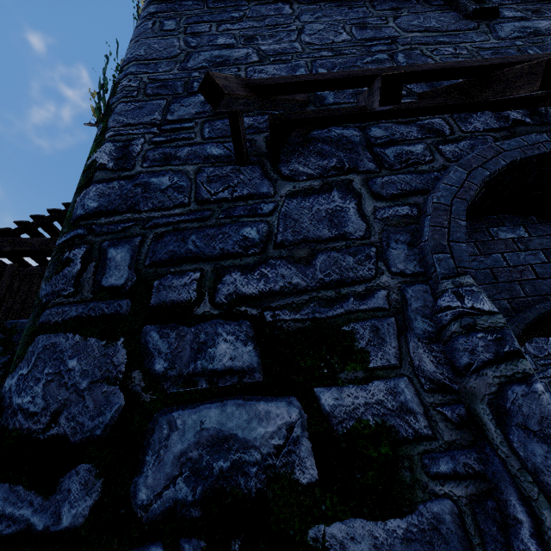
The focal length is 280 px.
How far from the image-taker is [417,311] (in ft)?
6.57

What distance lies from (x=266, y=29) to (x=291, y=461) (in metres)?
5.91

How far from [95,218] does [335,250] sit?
2.23 metres

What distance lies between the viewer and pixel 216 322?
6.62 feet

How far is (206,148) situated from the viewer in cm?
304

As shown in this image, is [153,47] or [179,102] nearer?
[179,102]

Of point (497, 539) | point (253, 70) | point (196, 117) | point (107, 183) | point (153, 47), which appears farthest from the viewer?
point (153, 47)

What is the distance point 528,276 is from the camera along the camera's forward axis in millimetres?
3033

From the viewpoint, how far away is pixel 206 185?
274cm

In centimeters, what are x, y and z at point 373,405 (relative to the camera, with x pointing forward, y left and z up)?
(171, -61, -81)

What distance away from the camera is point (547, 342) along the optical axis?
6.07 metres

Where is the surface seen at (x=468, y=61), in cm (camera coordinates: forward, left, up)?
(231, -162, 179)

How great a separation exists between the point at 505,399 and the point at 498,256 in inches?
90.2

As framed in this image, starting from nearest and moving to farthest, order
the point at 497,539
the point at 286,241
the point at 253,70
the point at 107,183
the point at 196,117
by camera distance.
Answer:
the point at 497,539, the point at 286,241, the point at 107,183, the point at 196,117, the point at 253,70

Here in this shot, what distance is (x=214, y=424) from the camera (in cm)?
169

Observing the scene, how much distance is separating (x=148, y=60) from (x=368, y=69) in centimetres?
359

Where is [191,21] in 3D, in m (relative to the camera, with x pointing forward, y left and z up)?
(4.81, 1.47, 4.43)

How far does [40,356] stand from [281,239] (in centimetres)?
196

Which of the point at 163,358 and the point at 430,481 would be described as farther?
the point at 163,358

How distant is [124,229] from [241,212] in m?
1.07

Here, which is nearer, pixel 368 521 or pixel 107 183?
pixel 368 521

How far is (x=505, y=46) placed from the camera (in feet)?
13.0

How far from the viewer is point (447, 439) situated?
1.60 meters
